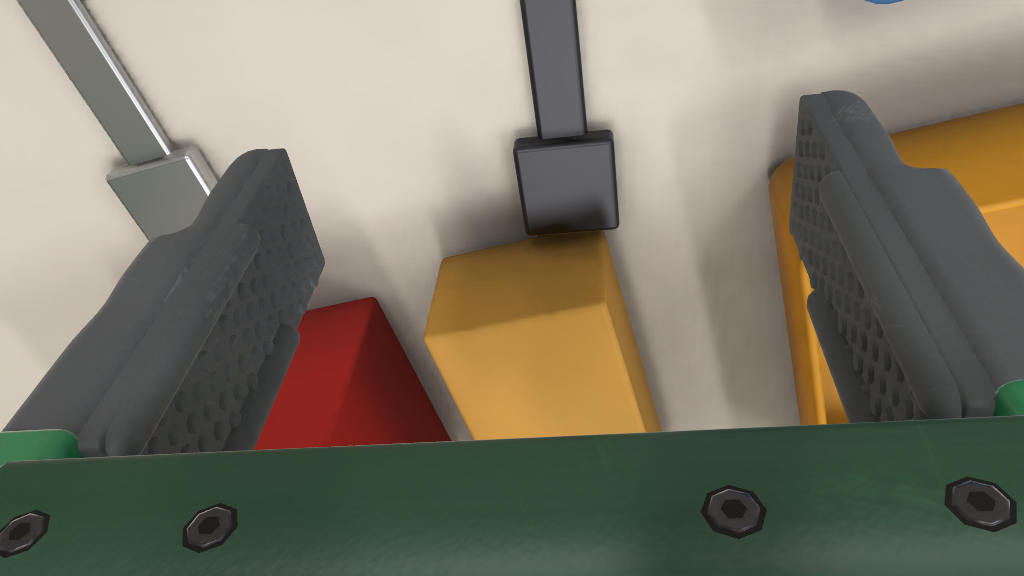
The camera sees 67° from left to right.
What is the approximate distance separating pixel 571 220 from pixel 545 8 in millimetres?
69

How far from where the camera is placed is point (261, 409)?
5.00 inches

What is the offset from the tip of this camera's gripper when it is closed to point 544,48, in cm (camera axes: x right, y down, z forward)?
(0.4, -5.1, 7.7)

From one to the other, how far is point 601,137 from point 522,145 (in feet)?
0.081

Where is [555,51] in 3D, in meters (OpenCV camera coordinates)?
(0.013, -0.070, 0.230)

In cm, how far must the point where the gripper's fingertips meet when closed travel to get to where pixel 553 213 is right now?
10.6

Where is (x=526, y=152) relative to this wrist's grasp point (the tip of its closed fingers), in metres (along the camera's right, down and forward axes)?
(-0.001, -0.023, 0.093)

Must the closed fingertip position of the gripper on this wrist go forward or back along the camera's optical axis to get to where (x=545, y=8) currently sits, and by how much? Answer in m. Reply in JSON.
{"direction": "forward", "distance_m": 0.070}

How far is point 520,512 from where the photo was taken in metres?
0.063

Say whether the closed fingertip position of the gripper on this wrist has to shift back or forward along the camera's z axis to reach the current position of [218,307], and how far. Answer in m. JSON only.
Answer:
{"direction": "back", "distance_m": 0.037}

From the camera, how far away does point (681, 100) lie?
240 mm

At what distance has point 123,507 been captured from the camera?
6.9 cm

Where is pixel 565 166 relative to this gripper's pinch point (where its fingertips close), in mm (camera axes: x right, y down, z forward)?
(12, -19, 95)

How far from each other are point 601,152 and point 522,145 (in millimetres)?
25

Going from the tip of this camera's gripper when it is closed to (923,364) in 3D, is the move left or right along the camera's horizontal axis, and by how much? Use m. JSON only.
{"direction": "right", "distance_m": 0.039}

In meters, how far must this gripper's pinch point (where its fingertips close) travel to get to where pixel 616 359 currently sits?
0.108

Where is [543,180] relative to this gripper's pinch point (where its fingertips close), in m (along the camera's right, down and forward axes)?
(0.005, -0.015, 0.098)

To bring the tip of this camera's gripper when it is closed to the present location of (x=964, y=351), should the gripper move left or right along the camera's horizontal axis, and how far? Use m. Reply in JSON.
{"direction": "right", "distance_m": 0.043}

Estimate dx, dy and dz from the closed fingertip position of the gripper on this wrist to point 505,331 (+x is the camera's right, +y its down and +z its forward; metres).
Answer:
(-0.007, 0.033, 0.091)

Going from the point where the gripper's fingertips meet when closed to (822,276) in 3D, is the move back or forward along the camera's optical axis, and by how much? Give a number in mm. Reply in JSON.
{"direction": "back", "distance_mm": 22}
